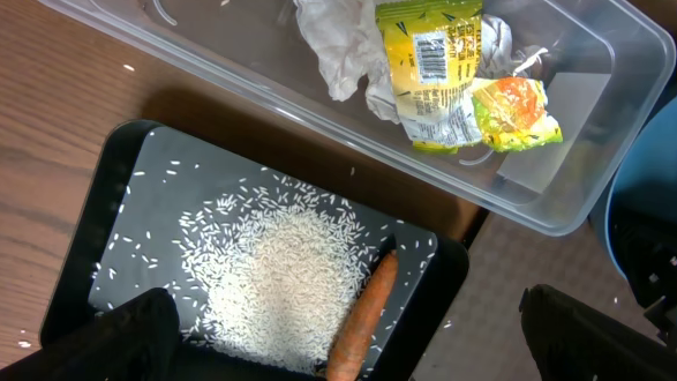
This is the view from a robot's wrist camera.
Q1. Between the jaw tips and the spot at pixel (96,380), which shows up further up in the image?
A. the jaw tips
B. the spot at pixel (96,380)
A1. A. the jaw tips

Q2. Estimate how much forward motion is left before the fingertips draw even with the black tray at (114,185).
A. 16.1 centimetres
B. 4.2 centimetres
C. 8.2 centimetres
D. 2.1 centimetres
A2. A. 16.1 centimetres

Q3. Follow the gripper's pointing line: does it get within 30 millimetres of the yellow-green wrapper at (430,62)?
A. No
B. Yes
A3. A. No

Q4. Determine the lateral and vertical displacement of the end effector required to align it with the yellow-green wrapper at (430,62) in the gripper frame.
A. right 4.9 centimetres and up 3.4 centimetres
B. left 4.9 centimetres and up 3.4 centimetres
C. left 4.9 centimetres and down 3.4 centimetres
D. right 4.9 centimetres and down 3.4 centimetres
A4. A. right 4.9 centimetres and up 3.4 centimetres

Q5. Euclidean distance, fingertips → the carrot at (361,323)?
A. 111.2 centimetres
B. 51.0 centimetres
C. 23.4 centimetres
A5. C. 23.4 centimetres

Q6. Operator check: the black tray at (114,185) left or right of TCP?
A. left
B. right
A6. A. left

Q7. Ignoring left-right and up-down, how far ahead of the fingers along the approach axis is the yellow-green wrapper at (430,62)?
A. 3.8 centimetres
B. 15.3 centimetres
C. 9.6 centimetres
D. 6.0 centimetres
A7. B. 15.3 centimetres

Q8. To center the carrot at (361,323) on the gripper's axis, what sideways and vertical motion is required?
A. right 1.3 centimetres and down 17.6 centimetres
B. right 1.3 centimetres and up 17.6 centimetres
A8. A. right 1.3 centimetres and down 17.6 centimetres

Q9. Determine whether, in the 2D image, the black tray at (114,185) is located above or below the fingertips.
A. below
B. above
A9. B. above

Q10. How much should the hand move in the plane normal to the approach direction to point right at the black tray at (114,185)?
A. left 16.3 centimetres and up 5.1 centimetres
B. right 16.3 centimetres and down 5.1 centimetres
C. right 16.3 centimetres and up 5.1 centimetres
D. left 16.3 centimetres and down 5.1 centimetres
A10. D. left 16.3 centimetres and down 5.1 centimetres

